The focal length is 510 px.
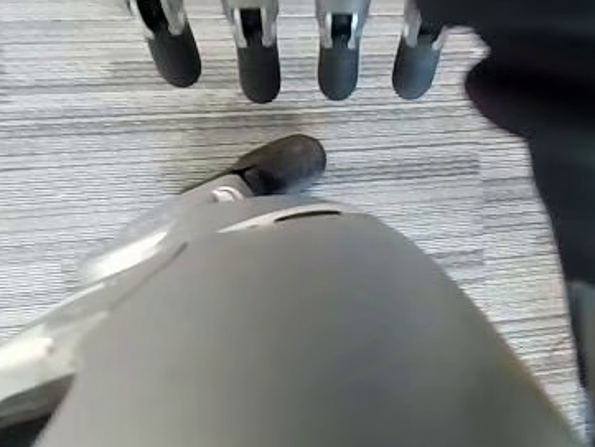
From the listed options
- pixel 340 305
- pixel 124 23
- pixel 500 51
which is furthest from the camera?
pixel 124 23

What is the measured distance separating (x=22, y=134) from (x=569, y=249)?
0.598 metres

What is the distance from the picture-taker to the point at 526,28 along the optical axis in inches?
2.65

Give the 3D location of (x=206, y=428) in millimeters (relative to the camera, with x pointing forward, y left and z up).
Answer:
(75, 13, -30)

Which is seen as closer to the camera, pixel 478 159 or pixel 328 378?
pixel 328 378

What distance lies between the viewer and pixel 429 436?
0.071 metres

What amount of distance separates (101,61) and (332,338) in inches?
22.03

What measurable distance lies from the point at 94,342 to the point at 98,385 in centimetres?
1.5

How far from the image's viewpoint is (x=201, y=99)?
582 mm

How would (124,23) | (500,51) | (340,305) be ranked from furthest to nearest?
(124,23) > (340,305) > (500,51)

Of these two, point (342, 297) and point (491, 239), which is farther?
point (491, 239)

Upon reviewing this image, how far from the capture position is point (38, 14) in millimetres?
555

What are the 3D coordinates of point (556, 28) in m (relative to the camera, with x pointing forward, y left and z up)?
(0.064, -0.032, 0.024)

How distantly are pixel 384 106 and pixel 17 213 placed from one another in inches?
16.87

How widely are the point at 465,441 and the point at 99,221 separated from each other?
0.569 metres

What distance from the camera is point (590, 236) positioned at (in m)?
0.077

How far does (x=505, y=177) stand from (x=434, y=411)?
59.9cm

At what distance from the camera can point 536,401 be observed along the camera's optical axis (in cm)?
8.1

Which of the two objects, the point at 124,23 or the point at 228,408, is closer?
the point at 228,408

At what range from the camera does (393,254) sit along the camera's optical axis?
0.117m

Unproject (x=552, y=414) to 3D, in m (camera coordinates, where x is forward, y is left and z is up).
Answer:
(0.080, -0.040, -0.030)

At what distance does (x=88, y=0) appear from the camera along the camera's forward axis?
0.559 meters

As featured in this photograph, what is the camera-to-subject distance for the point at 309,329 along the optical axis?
91 mm
